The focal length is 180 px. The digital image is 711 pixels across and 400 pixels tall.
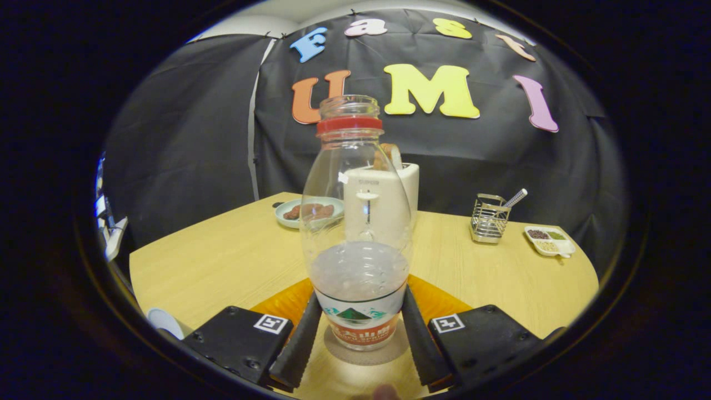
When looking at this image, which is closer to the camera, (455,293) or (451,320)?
(451,320)

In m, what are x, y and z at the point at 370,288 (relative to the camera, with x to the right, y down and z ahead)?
(0.005, 0.051, 0.091)

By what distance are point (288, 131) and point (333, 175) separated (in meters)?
0.902

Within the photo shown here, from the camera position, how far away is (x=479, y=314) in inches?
2.52

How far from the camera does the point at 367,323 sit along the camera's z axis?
0.097 meters

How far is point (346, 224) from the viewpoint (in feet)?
0.286

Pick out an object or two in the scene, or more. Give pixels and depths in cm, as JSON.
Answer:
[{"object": "upright bottle", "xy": [358, 233], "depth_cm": 8.8}]

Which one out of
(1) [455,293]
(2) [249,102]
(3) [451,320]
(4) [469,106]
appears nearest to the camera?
(3) [451,320]

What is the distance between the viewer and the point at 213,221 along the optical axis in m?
0.479

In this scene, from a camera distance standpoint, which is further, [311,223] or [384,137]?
[384,137]

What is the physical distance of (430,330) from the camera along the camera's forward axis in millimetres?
66

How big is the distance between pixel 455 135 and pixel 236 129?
111.4 cm

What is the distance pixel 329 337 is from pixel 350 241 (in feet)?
0.506

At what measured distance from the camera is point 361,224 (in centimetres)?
8.7

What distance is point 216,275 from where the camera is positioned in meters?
0.231

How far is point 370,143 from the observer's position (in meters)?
0.091

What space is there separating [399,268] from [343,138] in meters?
0.087

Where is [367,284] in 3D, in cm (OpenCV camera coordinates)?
(0.4, 4.8, 9.0)
